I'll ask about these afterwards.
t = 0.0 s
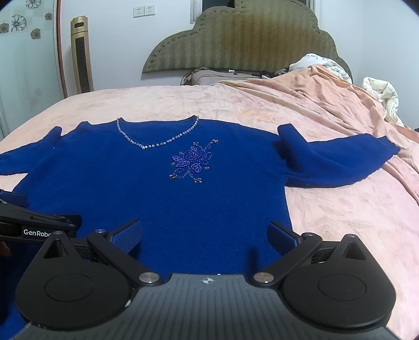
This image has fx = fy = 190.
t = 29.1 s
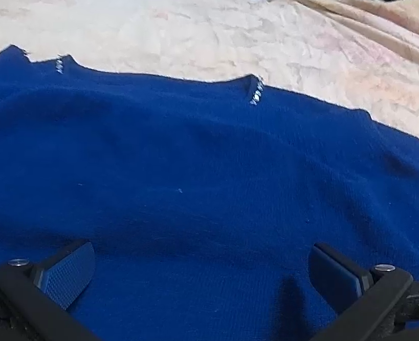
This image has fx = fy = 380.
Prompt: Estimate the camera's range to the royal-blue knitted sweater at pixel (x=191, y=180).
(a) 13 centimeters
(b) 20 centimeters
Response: b

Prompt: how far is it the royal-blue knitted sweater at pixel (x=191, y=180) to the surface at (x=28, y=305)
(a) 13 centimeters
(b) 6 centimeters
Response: a

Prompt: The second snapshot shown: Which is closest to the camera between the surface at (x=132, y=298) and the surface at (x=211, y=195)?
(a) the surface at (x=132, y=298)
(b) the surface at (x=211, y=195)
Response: a

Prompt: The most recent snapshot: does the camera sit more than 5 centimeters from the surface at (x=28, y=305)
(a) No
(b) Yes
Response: b

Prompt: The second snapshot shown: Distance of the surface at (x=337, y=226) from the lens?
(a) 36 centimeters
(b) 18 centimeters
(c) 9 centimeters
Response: b

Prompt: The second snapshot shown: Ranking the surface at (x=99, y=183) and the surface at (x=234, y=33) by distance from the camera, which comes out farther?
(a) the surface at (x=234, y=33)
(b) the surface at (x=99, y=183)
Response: a

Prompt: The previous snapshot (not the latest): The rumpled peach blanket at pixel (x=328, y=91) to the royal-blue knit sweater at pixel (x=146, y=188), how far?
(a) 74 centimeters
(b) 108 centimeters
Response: a

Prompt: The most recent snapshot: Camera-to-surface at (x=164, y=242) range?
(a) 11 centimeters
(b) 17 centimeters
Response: b

